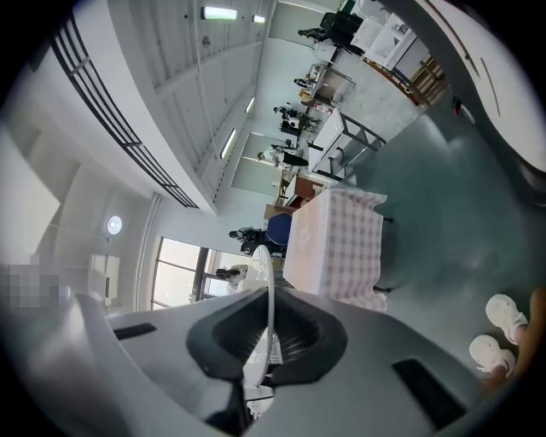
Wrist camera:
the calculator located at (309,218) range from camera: Not in frame.
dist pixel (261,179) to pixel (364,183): 4.3 m.
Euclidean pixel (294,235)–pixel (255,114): 6.3 m.
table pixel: (342,247)
